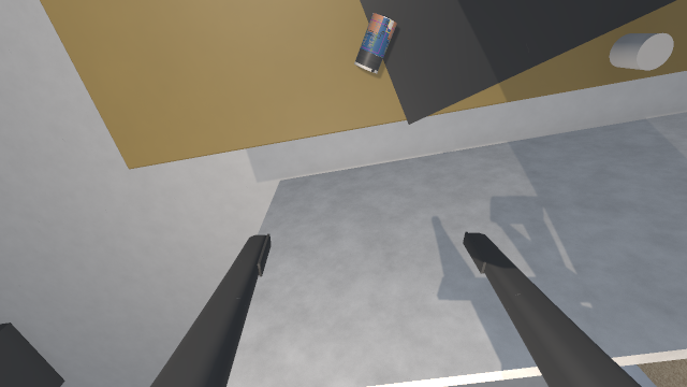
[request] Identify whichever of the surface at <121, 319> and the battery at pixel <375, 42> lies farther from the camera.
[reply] The surface at <121, 319> is further away.
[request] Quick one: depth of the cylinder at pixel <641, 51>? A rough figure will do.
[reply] Somewhere near 30cm.
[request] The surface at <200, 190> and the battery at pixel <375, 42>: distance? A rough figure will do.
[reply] Somewhere around 103cm.
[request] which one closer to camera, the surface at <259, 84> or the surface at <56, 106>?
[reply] The surface at <259, 84> is nearer the lens.
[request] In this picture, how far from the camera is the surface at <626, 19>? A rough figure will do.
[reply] Depth: 32cm.
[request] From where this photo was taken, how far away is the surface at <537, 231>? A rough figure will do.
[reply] About 64cm.
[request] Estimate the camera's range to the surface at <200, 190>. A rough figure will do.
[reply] Approximately 115cm.
